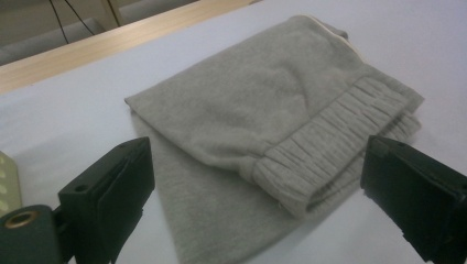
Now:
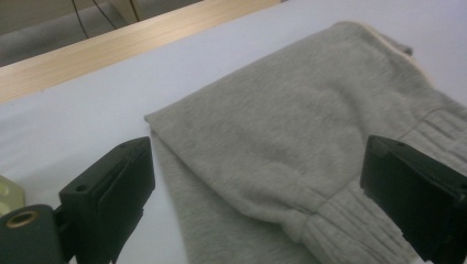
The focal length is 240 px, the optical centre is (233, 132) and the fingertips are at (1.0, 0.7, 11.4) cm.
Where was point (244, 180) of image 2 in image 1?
[209, 140]
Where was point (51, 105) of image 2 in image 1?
[40, 95]
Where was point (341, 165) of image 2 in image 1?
[288, 122]
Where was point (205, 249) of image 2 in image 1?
[175, 194]
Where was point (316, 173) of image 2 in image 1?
[268, 131]
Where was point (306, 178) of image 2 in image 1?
[260, 135]
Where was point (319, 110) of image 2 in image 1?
[273, 84]
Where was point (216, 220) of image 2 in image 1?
[186, 175]
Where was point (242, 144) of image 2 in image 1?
[209, 115]
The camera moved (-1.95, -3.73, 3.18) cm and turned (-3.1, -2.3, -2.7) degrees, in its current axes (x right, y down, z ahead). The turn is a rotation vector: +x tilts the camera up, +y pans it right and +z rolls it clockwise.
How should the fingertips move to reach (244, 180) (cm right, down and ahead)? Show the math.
Match in image 1: (209, 140)
Lens distortion: small
Corrected for the turn = (209, 140) rotated by (3.1, 2.3, 2.7) degrees = (219, 126)
Disparity in y = 126 - 180 = -54 px
Pixels from centre = 126 - 132 = -6 px
Depth = (focal length * move down - pixels from centre * move ahead) / disparity = (240 * (-3.73) - (-6) * 3.18) / (-54) = (-895.2 - (-19.08)) / (-54) = -876.12 / (-54) = 16.2 cm
Right of the camera = (x - centre x) * depth / focal length = (244 - 233) * 16.2 / 240 = 0.7 cm
Down from the camera = (y - centre y) * depth / focal length = (180 - 132) * 16.2 / 240 = 3.2 cm
Offset = (right, down, depth) - fingertips = (0.7, 3.2, 16.2) - (1.0, 0.7, 11.4) = (-0.3, 2.5, 4.8) cm
Would closing now pinch that exact spot? no
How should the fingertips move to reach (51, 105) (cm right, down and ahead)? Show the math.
Match in image 1: (40, 95)
Lens distortion: small
Corrected for the turn = (40, 95) rotated by (3.1, 2.3, 2.7) degrees = (56, 74)
Disparity in y = 74 - 105 = -31 px
Pixels from centre = 74 - 132 = -58 px
Depth = (focal length * move down - pixels from centre * move ahead) / disparity = (240 * (-3.73) - (-58) * 3.18) / (-31) = (-895.2 - (-184.44)) / (-31) = -710.76 / (-31) = 22.9 cm
Right of the camera ~ -17.6 cm
Down from the camera ~ -2.6 cm
Offset = (right, down, depth) - fingertips = (-17.6, -2.6, 22.9) - (1.0, 0.7, 11.4) = (-18.6, -3.3, 11.5) cm
Would closing now pinch that exact spot? no
